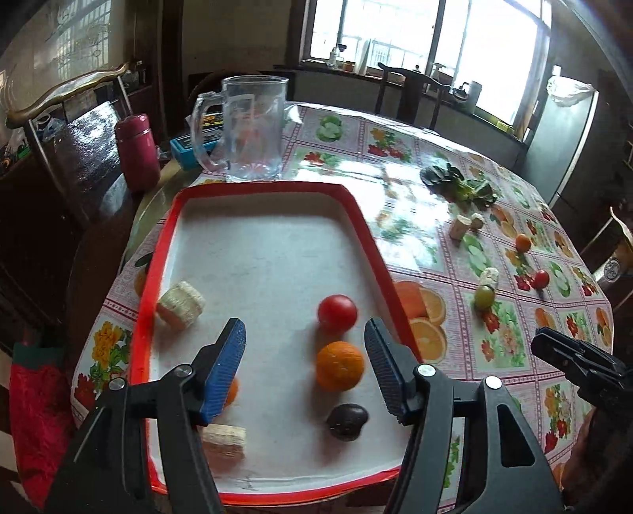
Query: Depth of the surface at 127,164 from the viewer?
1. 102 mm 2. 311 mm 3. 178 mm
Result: 2. 311 mm
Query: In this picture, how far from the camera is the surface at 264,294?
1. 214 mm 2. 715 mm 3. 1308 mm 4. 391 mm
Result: 1. 214 mm
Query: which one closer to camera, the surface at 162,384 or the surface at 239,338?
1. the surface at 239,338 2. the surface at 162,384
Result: 2. the surface at 162,384
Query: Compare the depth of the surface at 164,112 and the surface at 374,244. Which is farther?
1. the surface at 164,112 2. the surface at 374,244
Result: 1. the surface at 164,112
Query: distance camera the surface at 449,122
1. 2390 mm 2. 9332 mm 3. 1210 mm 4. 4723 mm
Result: 3. 1210 mm
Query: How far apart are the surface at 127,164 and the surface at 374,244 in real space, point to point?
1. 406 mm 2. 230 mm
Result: 1. 406 mm
